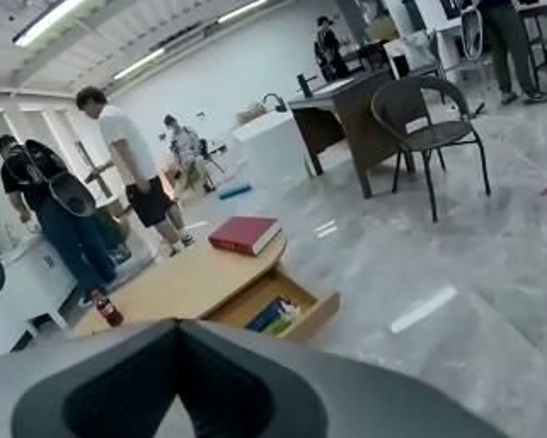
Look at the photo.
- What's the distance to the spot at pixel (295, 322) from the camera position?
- about 73.3 centimeters
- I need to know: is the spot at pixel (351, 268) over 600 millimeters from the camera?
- yes
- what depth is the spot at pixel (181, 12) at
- about 362.9 centimeters
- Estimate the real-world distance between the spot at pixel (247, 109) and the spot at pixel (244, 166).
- about 180.0 centimeters
